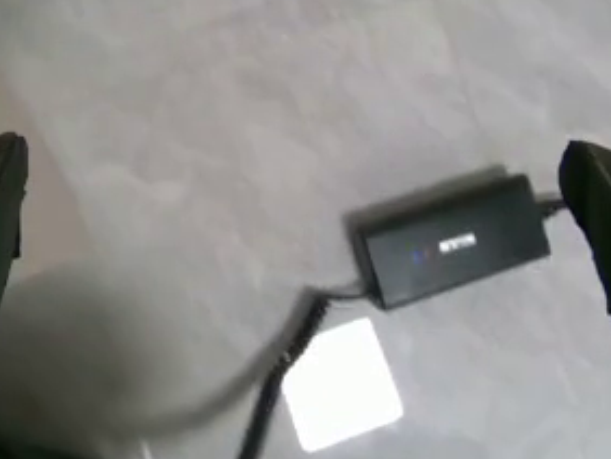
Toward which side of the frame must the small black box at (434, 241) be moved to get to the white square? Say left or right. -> left
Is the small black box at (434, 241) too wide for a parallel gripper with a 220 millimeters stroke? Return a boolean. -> false
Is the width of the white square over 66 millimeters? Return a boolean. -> true
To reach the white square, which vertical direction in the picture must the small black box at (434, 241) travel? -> down
